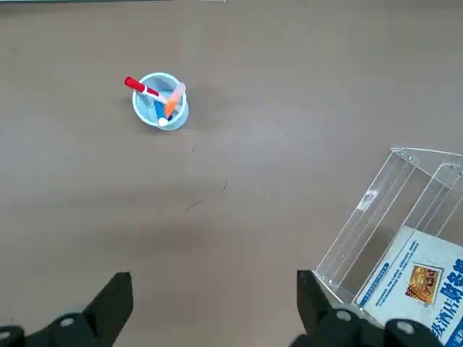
Q1. need to line up on the white booklet, how much each way
I need it in centimeters. Reply in plain English.
A1. Adjust 29.9 centimetres to the right and 15.4 centimetres down.

Q2. Along the approach axis only, how far from the fingertips to the white booklet (centimeters)? Reply in plain English.
A2. I'd say 27.1 centimetres.

